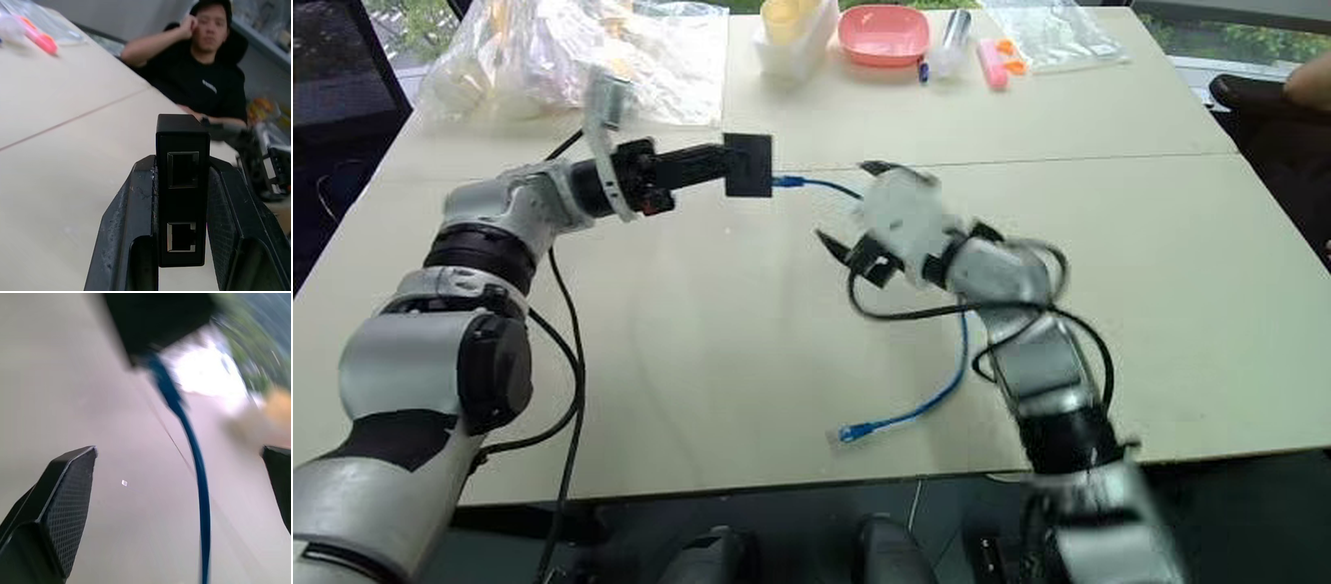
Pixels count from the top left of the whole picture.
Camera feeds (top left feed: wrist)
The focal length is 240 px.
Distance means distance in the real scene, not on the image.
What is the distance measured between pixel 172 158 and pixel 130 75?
2.096 ft

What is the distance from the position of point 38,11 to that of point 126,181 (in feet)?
2.346

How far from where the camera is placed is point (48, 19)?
63.6 centimetres

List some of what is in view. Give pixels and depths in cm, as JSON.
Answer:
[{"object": "box", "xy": [181, 194], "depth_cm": 8.9}, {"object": "person", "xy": [205, 79], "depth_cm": 104.8}]

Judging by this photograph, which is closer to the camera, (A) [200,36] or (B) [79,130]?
(B) [79,130]

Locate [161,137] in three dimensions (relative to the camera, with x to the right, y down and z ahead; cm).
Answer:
(0.6, -0.3, 8.5)

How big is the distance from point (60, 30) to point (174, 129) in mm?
658

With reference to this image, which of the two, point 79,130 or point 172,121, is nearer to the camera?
point 172,121

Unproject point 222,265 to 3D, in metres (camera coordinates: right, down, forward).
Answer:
(0.022, 0.035, 0.068)

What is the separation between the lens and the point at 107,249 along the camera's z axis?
2.31 inches

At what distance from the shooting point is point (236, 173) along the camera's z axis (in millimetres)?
76

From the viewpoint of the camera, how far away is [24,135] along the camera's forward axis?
28.0 centimetres

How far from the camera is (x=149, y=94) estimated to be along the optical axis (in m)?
0.648

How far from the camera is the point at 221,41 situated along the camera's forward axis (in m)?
1.029

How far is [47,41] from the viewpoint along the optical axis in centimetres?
49.2

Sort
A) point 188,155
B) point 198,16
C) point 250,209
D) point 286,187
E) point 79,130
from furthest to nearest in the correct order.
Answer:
point 198,16
point 79,130
point 286,187
point 188,155
point 250,209

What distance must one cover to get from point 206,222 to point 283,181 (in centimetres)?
13.2

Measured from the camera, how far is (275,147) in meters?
0.197
